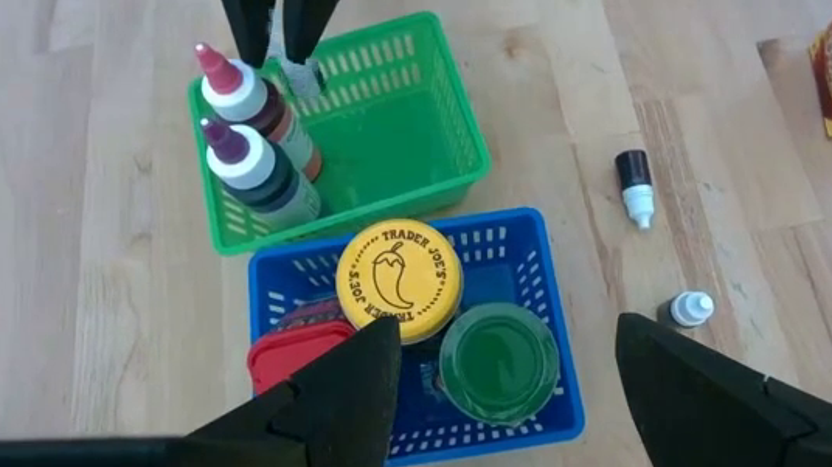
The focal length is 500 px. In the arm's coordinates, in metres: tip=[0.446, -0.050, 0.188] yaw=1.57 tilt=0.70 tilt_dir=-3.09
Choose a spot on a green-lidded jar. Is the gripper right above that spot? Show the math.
Green-lidded jar: pixel (497, 348)
Where the gripper would land: (497, 370)
Offset right in the image ≈ 0.001 m
Offset up in the image ≈ 0.008 m
Image right, in the arm's axes = (cos(yaw), sin(yaw)) = (cos(1.57), sin(1.57)) = (0.001, 1.000)
Image up, in the arm's axes = (-sin(yaw), cos(yaw)) = (-1.000, 0.001)
Move = offset right × image right + offset up × image up = 0.001 × (0.001, 1.000) + 0.008 × (-1.000, 0.001) = (-0.008, 0.001) m
Goal = tip + move = (0.446, -0.050) + (-0.008, 0.001) = (0.438, -0.049) m
Distance to move = √((-0.008)² + 0.001²) = 0.008 m
Lined up (within 0.02 m)? 0.008 < 0.02, so yes
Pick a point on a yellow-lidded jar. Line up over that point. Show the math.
Yellow-lidded jar: pixel (398, 267)
Where the gripper would land: (497, 370)
Offset right in the image ≈ -0.037 m
Offset up in the image ≈ 0.039 m
Image right, in the arm's axes = (cos(yaw), sin(yaw)) = (cos(1.57), sin(1.57)) = (0.001, 1.000)
Image up, in the arm's axes = (-sin(yaw), cos(yaw)) = (-1.000, 0.001)
Move = offset right × image right + offset up × image up = -0.037 × (0.001, 1.000) + 0.039 × (-1.000, 0.001) = (-0.039, -0.037) m
Goal = tip + move = (0.446, -0.050) + (-0.039, -0.037) = (0.407, -0.087) m
Distance to move = √((-0.039)² + (-0.037)²) = 0.054 m
Lined up to begin with (within 0.02 m)? 0.054 ≥ 0.02, so no
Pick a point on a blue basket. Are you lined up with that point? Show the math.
Blue basket: pixel (497, 239)
Where the gripper would land: (497, 370)
Offset right in the image ≈ 0.004 m
Offset up in the image ≈ 0.077 m
Image right, in the arm's axes = (cos(yaw), sin(yaw)) = (cos(1.57), sin(1.57)) = (0.001, 1.000)
Image up, in the arm's axes = (-sin(yaw), cos(yaw)) = (-1.000, 0.001)
Move = offset right × image right + offset up × image up = 0.004 × (0.001, 1.000) + 0.077 × (-1.000, 0.001) = (-0.077, 0.004) m
Goal = tip + move = (0.446, -0.050) + (-0.077, 0.004) = (0.369, -0.046) m
Distance to move = √((-0.077)² + 0.004²) = 0.077 m
Lined up (within 0.02 m)? 0.077 ≥ 0.02, so no
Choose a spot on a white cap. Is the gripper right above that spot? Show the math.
White cap: pixel (691, 309)
Where the gripper would land: (497, 370)
Offset right in the image ≈ 0.101 m
Offset up in the image ≈ 0.036 m
Image right, in the arm's axes = (cos(yaw), sin(yaw)) = (cos(1.57), sin(1.57)) = (0.001, 1.000)
Image up, in the arm's axes = (-sin(yaw), cos(yaw)) = (-1.000, 0.001)
Move = offset right × image right + offset up × image up = 0.101 × (0.001, 1.000) + 0.036 × (-1.000, 0.001) = (-0.036, 0.101) m
Goal = tip + move = (0.446, -0.050) + (-0.036, 0.101) = (0.410, 0.051) m
Distance to move = √((-0.036)² + 0.101²) = 0.107 m
Lined up (within 0.02 m)? 0.107 ≥ 0.02, so no
